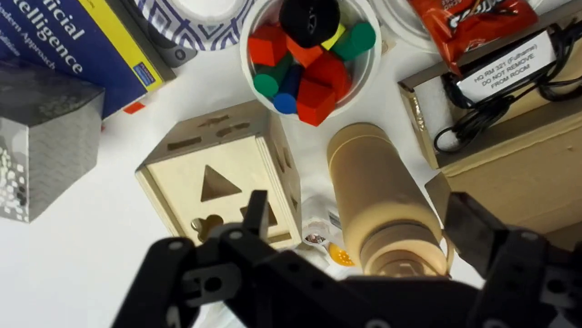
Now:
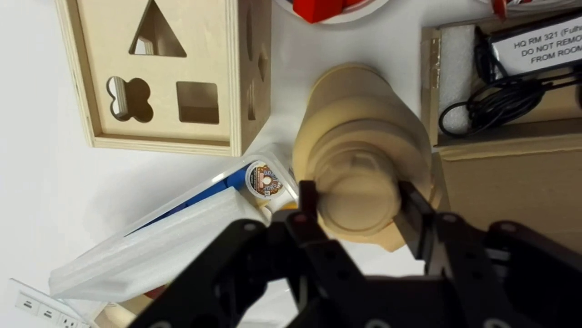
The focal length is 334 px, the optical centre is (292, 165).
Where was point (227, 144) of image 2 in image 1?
[289, 236]
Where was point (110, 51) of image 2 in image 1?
[187, 204]
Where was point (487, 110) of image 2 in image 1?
[469, 128]
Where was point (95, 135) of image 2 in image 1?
hidden
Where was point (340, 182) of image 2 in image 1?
hidden
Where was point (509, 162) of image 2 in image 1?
[499, 163]
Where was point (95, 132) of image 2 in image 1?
hidden
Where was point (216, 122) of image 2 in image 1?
[275, 223]
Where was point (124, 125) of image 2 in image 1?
hidden
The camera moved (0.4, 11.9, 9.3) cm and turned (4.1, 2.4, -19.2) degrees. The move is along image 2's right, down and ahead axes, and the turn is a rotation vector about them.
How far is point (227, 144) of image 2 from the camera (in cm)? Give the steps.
Same point in image 1: (289, 236)
Lens distortion: small
Corrected for the turn = (289, 236) rotated by (-4.1, -2.4, 19.2) degrees = (247, 254)
Parallax in y = 254 - 144 = 110 px
Pixels from centre = 254 - 165 = 89 px
Depth = (focal length × move down - pixels from centre × move ahead) / parallax = (334 × 11.9 - 89 × 9.3) / 110 = (3974.6 - 827.7) / 110 = 3146.9 / 110 = 28.6 cm
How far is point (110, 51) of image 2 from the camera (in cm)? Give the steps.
Same point in image 1: (187, 204)
Lens distortion: small
Corrected for the turn = (187, 204) rotated by (-4.1, -2.4, 19.2) degrees = (160, 189)
Parallax in y = 189 - 51 = 138 px
Pixels from centre = 189 - 165 = 24 px
Depth = (focal length × move down - pixels from centre × move ahead) / parallax = (334 × 11.9 - 24 × 9.3) / 138 = (3974.6 - 223.2) / 138 = 3751.4 / 138 = 27.2 cm
